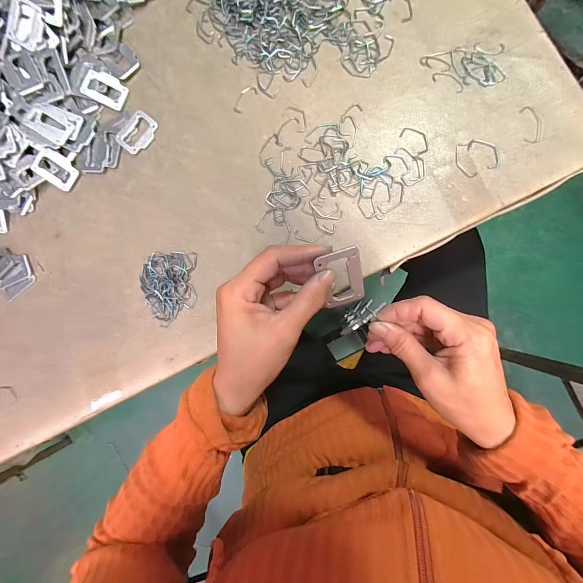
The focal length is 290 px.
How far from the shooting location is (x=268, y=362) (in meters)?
0.198

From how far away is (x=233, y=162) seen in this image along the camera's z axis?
370 mm

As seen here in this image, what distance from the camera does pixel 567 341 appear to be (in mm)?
1047

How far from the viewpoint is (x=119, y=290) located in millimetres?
382

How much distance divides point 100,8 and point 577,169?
0.622 m

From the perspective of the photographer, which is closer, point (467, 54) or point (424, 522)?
point (424, 522)

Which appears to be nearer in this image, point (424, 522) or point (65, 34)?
point (424, 522)

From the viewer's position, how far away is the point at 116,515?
0.246 metres

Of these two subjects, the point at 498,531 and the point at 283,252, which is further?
the point at 498,531

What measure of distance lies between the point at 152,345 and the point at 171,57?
377mm

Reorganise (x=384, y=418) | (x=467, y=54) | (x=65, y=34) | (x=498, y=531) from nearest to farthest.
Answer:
(x=498, y=531) → (x=384, y=418) → (x=467, y=54) → (x=65, y=34)

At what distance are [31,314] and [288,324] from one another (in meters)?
0.408

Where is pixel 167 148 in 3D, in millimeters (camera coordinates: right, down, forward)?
(-162, -187, 385)

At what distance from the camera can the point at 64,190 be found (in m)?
0.397

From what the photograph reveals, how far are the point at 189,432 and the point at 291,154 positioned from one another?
1.042 feet

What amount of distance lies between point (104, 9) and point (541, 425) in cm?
65.7

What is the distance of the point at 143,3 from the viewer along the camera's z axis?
0.395 metres

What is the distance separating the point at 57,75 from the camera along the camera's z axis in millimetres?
386

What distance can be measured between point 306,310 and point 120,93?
0.410 metres

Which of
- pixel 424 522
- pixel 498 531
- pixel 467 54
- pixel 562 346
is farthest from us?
pixel 562 346

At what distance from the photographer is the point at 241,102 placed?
374 mm

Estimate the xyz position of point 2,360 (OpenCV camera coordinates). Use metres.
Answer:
(-0.403, 0.096, 0.410)

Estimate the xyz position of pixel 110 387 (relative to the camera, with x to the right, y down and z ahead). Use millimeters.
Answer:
(-235, 124, 382)
